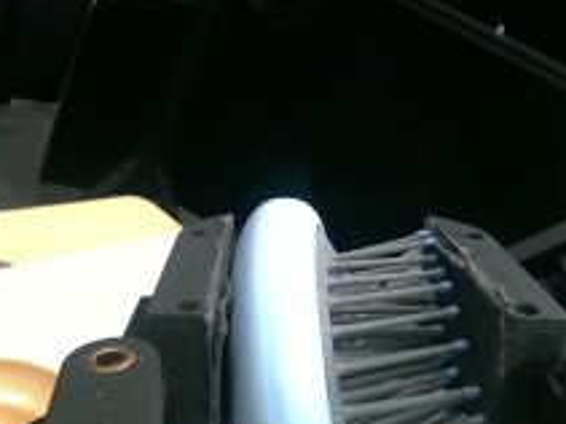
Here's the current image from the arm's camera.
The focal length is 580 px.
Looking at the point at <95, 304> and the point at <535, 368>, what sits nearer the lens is the point at <535, 368>.
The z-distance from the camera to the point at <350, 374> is 8.4 cm.
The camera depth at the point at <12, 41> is 209.8 cm.
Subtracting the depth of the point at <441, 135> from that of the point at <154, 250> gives -69.3 cm.
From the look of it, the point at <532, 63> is 114.7 cm from the camera.
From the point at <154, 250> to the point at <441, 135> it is 85.9 cm.
